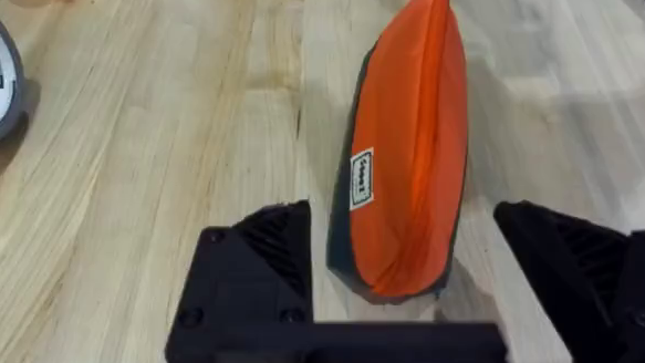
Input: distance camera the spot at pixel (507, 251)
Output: 28.2 cm.
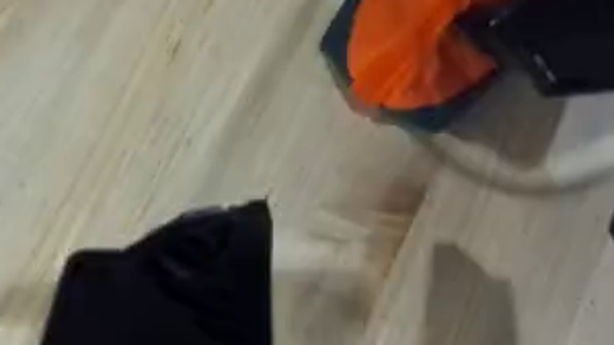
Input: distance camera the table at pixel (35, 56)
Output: 37.1 cm.
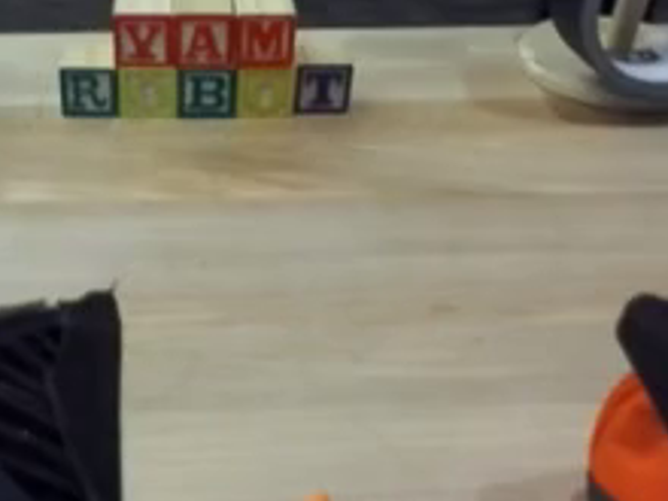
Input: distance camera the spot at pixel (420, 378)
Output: 43.6 cm.
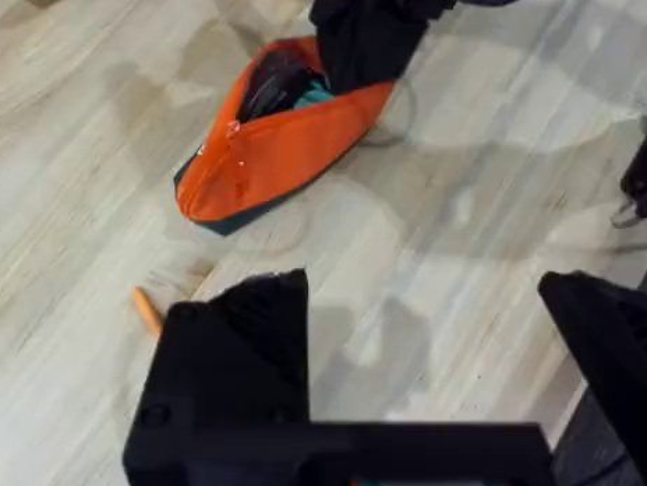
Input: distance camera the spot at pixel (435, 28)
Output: 55.8 cm.
